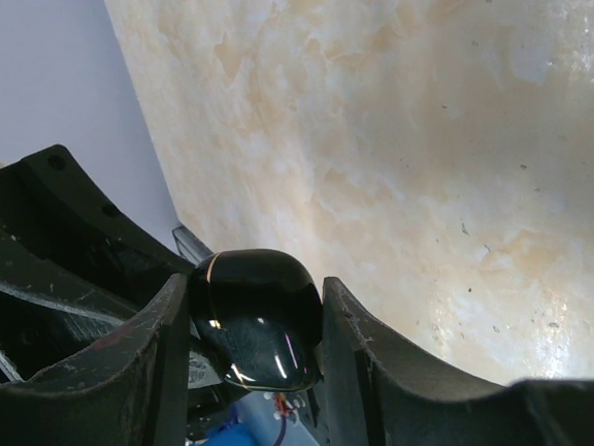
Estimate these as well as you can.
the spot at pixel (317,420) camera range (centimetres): 45.9
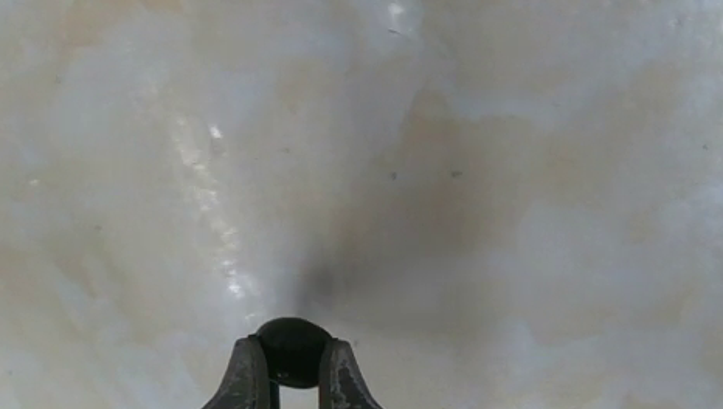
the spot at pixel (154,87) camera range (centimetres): 14.8
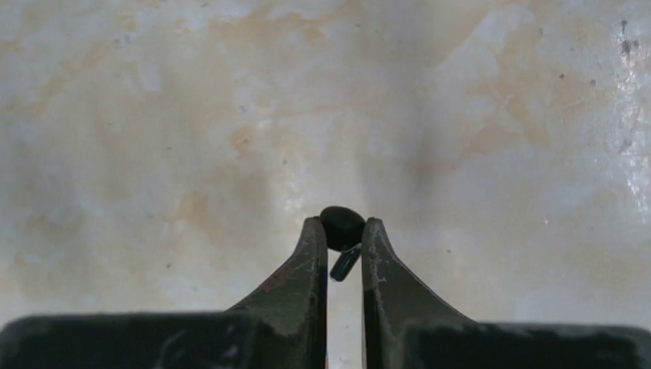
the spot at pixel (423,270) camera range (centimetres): 18.9
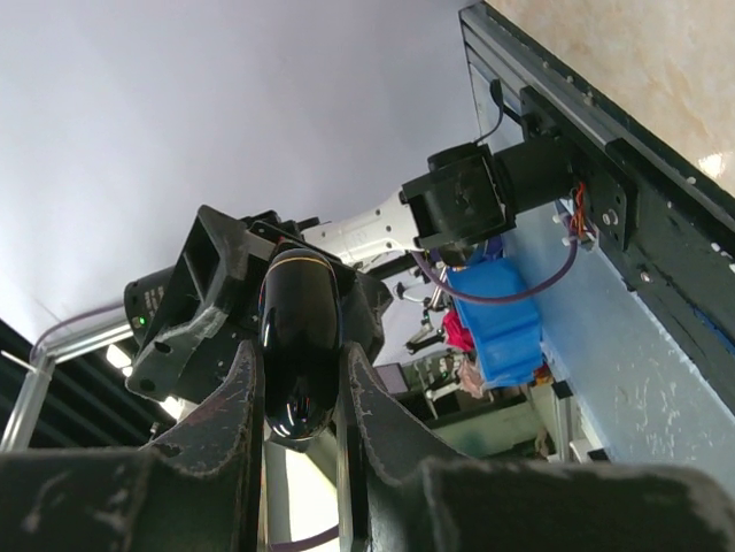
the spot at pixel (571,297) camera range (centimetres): 63.8
